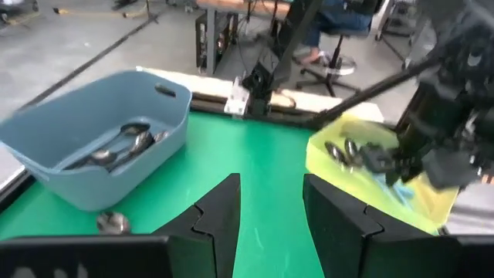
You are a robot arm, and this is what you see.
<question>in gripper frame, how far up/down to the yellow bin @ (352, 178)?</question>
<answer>down: 0.159 m</answer>
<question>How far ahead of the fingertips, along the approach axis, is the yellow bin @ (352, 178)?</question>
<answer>0.299 m</answer>
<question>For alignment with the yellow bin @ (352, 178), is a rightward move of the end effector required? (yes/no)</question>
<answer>yes</answer>
